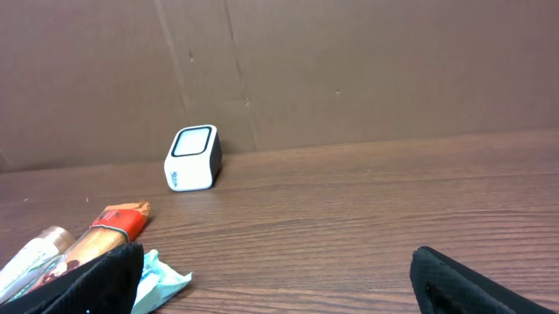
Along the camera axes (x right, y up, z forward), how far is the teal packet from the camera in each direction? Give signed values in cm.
(-12.3, -13.5, 30.1)
